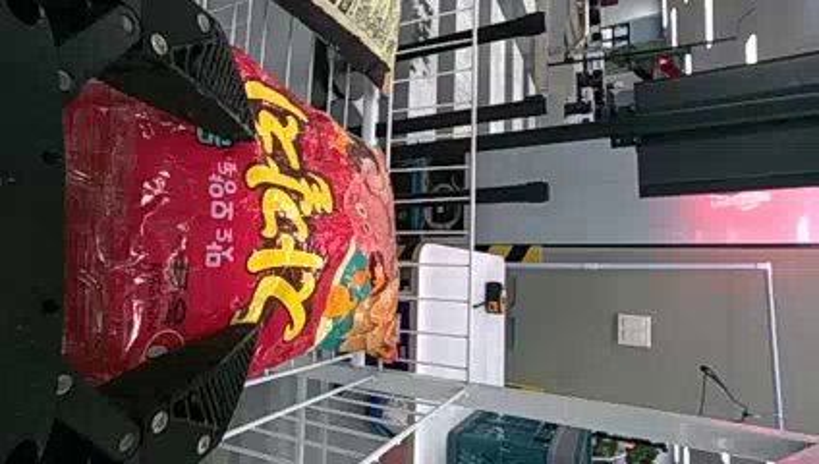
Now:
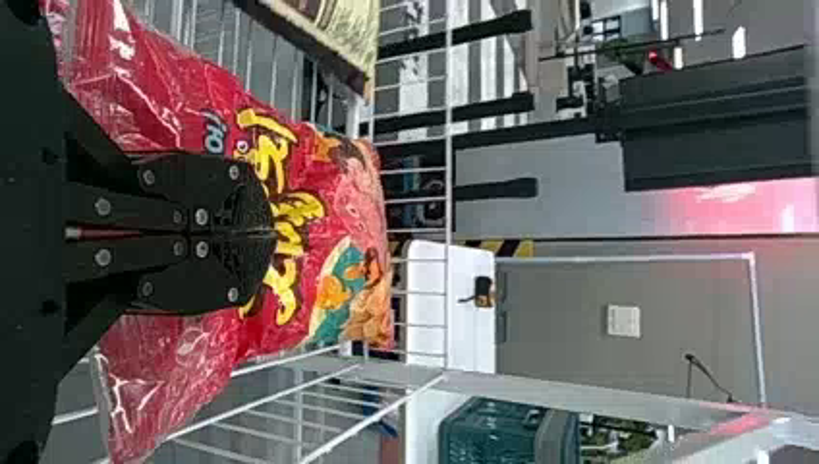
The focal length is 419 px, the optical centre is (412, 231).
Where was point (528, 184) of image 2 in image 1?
[539, 189]
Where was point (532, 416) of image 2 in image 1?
[544, 428]
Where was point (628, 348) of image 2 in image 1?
[639, 359]
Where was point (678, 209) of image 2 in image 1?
[693, 216]
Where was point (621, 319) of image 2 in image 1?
[631, 329]
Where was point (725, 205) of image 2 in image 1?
[740, 213]
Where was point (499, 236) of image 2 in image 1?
[508, 241]
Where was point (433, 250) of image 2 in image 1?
[446, 254]
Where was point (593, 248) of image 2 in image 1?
[604, 255]
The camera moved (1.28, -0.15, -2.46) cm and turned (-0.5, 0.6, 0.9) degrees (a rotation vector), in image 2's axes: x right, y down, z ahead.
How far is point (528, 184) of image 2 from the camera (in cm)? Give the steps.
Match in image 1: (539, 189)
Lens distortion: small
With the camera's turn undone = (539, 189) rotated by (0.5, -0.6, -0.9) degrees = (534, 183)
Disparity in x = 534 − 528 = 6 px, too small to triangulate
Depth by eye ≈ 151.1 cm
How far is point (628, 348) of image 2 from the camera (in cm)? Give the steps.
Match in image 1: (639, 359)
Lens distortion: small
With the camera's turn undone = (639, 359) rotated by (0.5, -0.6, -0.9) degrees = (635, 351)
Disparity in x = 635 − 628 = 7 px, too small to triangulate
Depth by eye ≈ 165.0 cm
